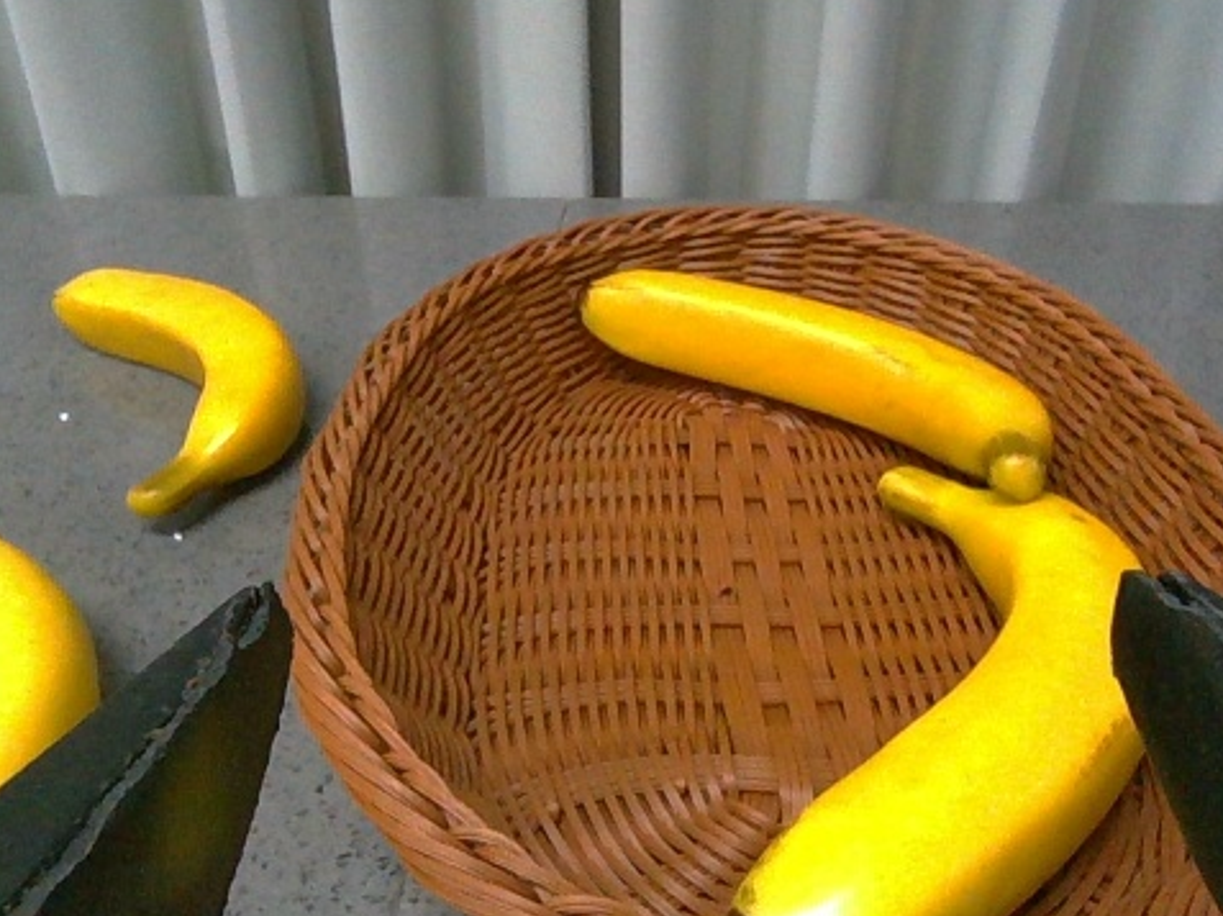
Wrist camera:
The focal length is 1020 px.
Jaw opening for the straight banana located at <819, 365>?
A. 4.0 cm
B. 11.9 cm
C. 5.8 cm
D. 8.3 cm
A
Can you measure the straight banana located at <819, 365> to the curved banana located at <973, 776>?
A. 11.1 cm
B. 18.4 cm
B
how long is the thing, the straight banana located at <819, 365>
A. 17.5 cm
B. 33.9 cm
A
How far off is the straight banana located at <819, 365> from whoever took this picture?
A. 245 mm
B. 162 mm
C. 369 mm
C
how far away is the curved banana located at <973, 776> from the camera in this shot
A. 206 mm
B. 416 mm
A
